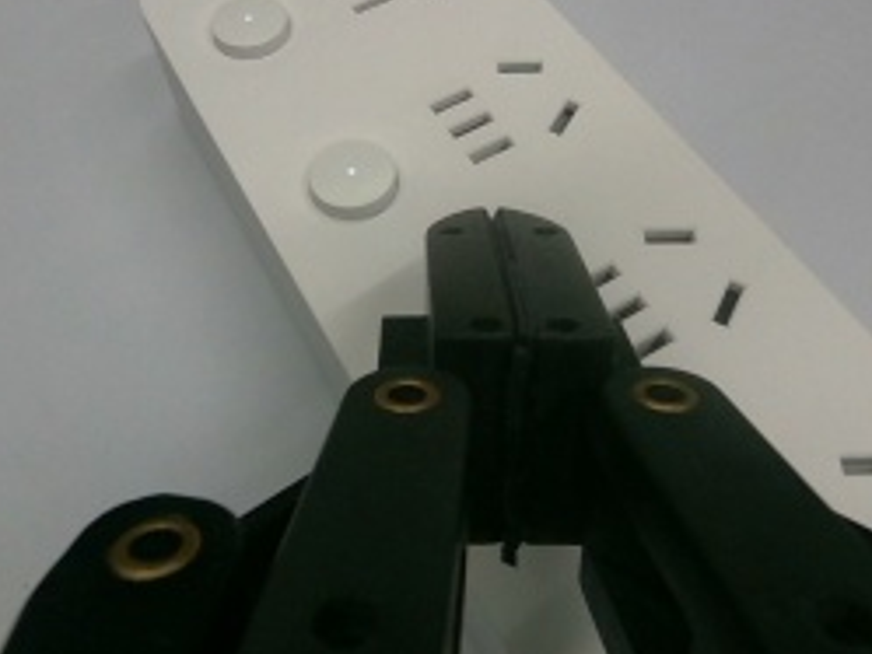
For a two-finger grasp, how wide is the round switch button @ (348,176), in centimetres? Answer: 1.4
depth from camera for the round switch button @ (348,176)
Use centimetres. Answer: 12.2
